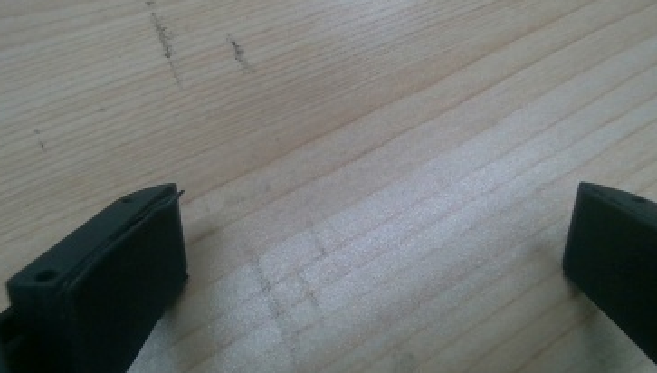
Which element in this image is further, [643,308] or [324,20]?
[324,20]

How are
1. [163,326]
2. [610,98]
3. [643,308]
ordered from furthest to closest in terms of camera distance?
[610,98] → [163,326] → [643,308]

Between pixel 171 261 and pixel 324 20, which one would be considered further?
pixel 324 20

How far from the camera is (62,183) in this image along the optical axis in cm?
10.9

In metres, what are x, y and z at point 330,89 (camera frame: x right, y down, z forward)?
(0.001, -0.030, 0.120)

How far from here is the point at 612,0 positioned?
13.4cm

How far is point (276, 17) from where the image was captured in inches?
5.26

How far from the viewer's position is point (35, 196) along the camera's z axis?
0.107 metres

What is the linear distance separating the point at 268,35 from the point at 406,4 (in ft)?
0.162

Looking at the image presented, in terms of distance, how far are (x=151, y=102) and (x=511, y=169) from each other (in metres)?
0.108

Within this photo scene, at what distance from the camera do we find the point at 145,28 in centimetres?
13.2

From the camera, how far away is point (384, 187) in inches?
4.19

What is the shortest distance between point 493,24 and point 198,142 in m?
0.104

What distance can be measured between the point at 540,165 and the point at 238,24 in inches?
4.15

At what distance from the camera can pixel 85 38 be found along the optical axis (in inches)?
5.15

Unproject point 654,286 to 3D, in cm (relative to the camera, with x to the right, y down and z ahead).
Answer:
(5.5, 1.7, 6.5)

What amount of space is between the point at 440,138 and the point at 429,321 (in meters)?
0.050

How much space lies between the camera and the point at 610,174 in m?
0.107

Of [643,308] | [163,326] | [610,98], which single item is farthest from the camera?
[610,98]

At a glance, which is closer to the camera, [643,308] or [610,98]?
[643,308]

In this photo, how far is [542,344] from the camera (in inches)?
3.53

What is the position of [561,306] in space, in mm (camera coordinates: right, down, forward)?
(55, 29, 93)
